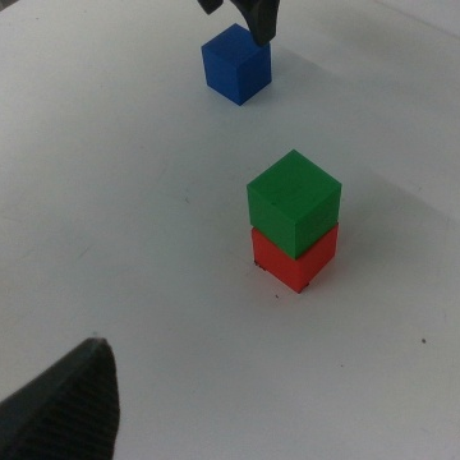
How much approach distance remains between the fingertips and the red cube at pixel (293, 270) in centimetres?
roughly 30.9 cm
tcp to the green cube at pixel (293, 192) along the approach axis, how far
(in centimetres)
roughly 28.4 cm
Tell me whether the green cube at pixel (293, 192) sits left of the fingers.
nope
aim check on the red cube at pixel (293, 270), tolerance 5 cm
nope
